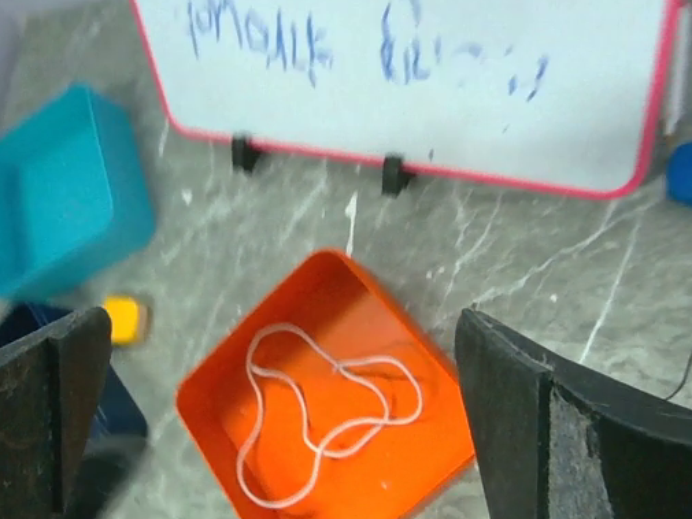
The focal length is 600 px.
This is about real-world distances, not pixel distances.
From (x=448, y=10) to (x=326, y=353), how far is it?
0.891ft

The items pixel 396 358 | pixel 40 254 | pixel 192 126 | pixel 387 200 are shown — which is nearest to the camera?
pixel 396 358

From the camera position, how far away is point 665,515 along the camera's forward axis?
0.065 metres

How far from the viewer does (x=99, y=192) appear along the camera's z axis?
2.069 feet

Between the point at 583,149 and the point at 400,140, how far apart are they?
130 millimetres

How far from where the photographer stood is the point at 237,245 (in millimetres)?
549

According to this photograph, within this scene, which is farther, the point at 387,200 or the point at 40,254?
the point at 40,254

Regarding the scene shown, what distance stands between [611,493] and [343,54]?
0.406 meters

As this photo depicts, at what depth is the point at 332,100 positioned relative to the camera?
467 mm

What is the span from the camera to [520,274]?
0.453 m

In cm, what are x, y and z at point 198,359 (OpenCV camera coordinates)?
(-13.5, 9.1, 53.5)

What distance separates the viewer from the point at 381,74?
43.2 cm

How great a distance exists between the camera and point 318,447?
1.536 ft

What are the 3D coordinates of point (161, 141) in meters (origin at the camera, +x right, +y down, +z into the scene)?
(-0.198, -0.125, 0.619)

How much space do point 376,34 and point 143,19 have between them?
0.751 feet

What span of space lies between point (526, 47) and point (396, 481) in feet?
1.028

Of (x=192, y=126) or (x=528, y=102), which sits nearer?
(x=528, y=102)

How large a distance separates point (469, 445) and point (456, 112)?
23.7 centimetres

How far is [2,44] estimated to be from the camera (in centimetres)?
76.0

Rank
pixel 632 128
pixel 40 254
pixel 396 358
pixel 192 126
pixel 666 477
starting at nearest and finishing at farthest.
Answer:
pixel 666 477
pixel 632 128
pixel 396 358
pixel 192 126
pixel 40 254

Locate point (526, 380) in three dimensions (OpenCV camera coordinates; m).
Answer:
(0.031, 0.020, 0.104)

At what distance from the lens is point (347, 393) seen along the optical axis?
0.474 m

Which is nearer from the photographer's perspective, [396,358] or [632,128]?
[632,128]
